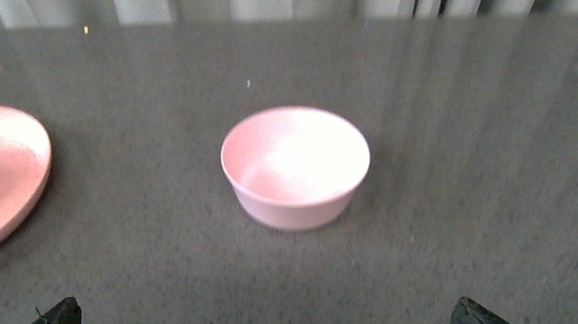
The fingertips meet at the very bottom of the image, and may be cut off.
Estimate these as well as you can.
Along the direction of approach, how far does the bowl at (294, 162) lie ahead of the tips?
31.2 centimetres
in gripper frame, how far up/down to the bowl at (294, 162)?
10.3 centimetres down
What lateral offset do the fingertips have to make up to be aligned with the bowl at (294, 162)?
5.2 centimetres right
